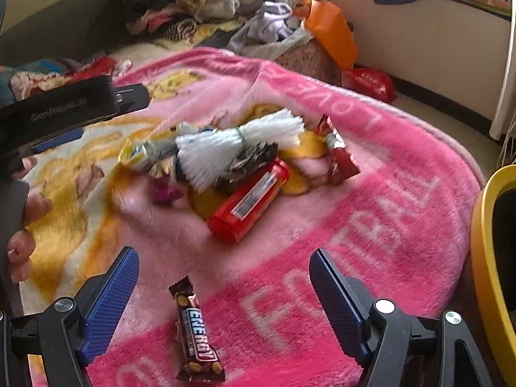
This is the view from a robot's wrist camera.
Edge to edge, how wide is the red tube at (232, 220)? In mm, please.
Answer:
28 mm
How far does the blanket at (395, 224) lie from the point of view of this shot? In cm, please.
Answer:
19.7 cm
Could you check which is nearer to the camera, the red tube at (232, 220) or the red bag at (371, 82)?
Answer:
the red tube
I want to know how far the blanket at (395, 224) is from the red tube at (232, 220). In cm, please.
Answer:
14.5 cm
